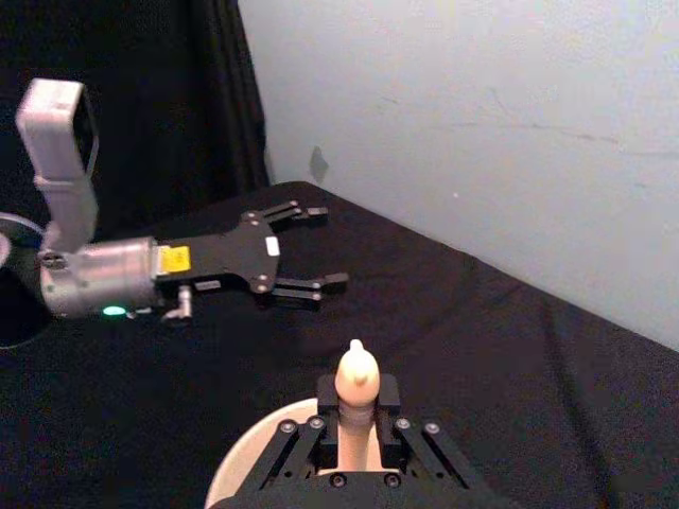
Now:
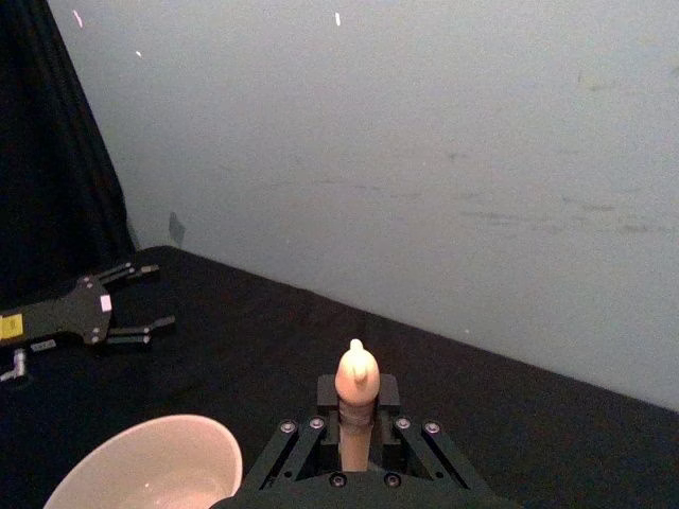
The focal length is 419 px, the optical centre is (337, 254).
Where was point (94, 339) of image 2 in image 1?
[262, 288]
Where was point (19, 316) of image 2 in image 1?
[186, 249]
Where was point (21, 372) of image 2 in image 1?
[187, 313]
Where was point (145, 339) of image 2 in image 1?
[316, 296]
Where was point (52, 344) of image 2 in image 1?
[217, 285]
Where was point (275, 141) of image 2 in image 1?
[467, 70]
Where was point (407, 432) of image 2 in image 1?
on the gripper
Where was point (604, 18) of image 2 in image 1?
out of view
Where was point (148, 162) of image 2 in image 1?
[297, 89]
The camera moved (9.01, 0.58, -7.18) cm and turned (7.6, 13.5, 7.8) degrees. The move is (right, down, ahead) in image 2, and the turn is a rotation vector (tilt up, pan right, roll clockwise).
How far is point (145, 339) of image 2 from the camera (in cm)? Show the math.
Same point in image 1: (316, 296)
Lens distortion: small
Without the rotation = (316, 296) rotated by (-7.6, -13.5, -7.8) degrees = (223, 366)
Parallax in x = 223 − 145 = 78 px
Pixels from centre = 223 − 337 = -114 px
Depth = (focal length × move right − pixels from centre × move ahead) ÷ parallax = (419 × 9.01 − (-114) × (-7.18)) ÷ 78 = (3775.19 − 818.52) ÷ 78 = 2956.67 ÷ 78 = 37.9 cm
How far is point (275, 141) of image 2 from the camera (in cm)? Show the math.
Same point in image 1: (467, 70)
Lens distortion: small
Without the rotation = (467, 70) rotated by (-7.6, -13.5, -7.8) degrees = (341, 130)
Parallax in x = 341 − 275 = 66 px
Pixels from centre = 341 − 337 = 4 px
Depth = (focal length × move right − pixels from centre × move ahead) ÷ parallax = (419 × 9.01 − 4 × (-7.18)) ÷ 66 = (3775.19 − (-28.72)) ÷ 66 = 3803.91 ÷ 66 = 57.6 cm
